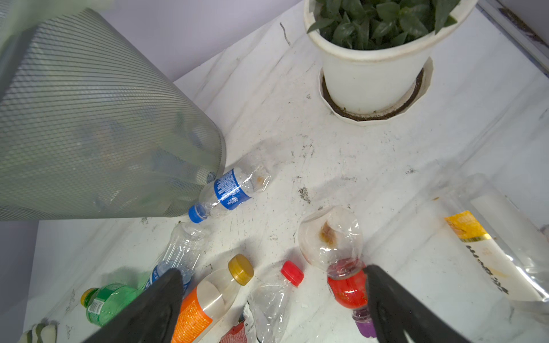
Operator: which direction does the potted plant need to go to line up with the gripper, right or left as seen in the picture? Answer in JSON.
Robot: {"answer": "left"}
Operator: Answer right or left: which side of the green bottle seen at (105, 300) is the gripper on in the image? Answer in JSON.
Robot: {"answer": "right"}
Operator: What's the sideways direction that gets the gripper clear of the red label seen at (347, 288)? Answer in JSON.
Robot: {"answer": "left"}
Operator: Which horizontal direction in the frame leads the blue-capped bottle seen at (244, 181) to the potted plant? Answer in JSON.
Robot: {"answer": "right"}
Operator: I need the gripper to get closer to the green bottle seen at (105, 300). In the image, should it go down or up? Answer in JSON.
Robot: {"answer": "down"}
